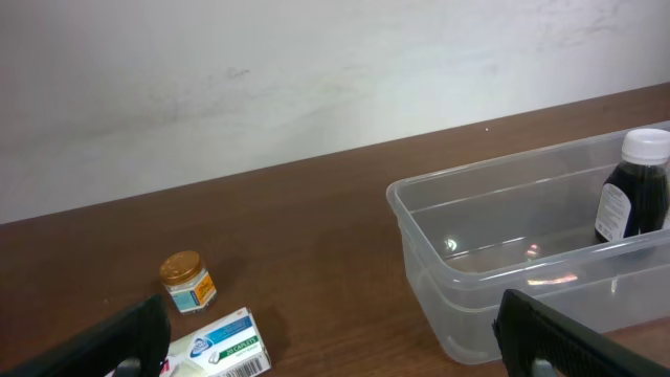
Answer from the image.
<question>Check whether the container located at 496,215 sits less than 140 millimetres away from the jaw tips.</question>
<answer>Nope</answer>
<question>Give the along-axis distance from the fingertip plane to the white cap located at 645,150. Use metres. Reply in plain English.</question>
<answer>To be level with the white cap located at 645,150, the gripper must still advance 0.186 metres.</answer>
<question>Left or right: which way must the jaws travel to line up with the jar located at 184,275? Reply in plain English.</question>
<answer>For alignment with the jar located at 184,275, the direction of travel is left.</answer>
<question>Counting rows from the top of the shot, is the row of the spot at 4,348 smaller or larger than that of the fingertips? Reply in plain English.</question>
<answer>The row number is larger for the spot at 4,348.</answer>
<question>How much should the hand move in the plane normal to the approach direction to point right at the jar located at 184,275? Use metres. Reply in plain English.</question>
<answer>Aligning the claw with the jar located at 184,275 in the gripper's own frame takes 0.140 metres to the left and 0.138 metres down.</answer>
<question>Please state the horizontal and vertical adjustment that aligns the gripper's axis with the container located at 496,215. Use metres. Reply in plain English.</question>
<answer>The alignment correction needed for the container located at 496,215 in the gripper's own frame is 0.158 metres to the right and 0.098 metres down.</answer>
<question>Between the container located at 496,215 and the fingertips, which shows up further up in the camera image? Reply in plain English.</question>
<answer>In the camera image, the container located at 496,215 appears further up.</answer>
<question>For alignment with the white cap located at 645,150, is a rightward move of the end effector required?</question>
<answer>Yep</answer>
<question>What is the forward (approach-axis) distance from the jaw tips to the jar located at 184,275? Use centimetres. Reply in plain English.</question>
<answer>Projected onto the approach axis, the distance from the fingertips to the jar located at 184,275 comes to 17.5 centimetres.</answer>
